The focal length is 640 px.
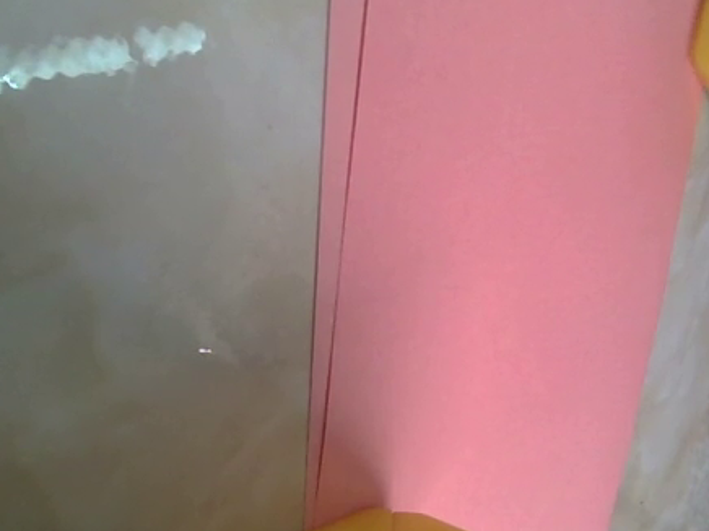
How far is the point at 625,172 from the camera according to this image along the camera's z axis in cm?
11.7

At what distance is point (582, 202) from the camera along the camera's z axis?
0.356 feet

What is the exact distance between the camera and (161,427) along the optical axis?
6.2 centimetres

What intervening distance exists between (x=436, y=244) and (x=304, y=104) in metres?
0.028

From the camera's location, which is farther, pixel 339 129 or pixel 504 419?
pixel 504 419

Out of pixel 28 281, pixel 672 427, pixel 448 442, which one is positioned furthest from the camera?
pixel 672 427

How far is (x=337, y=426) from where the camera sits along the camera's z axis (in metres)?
0.079

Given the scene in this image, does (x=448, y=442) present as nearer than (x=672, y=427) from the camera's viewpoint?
Yes

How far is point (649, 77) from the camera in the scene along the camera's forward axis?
11.4 centimetres

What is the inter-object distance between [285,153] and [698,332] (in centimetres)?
16.1

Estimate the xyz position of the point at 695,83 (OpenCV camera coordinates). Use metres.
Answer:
(0.070, -0.037, 0.129)

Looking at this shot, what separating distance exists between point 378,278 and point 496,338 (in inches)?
1.26

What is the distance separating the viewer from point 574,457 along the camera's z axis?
0.451 feet

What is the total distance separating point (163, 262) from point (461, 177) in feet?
0.136

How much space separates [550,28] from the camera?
0.089 metres

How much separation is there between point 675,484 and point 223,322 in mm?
204

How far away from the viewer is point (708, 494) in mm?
257

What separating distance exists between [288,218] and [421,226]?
21mm

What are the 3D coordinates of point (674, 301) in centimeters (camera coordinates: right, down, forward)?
(8.1, 0.9, 15.7)

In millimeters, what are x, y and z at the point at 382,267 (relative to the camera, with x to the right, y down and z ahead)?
(3, 0, 77)

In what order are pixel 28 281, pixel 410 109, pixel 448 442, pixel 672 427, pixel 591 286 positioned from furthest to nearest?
pixel 672 427 → pixel 591 286 → pixel 448 442 → pixel 410 109 → pixel 28 281

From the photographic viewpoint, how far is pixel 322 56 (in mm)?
63

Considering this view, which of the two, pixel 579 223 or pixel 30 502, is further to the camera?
pixel 579 223
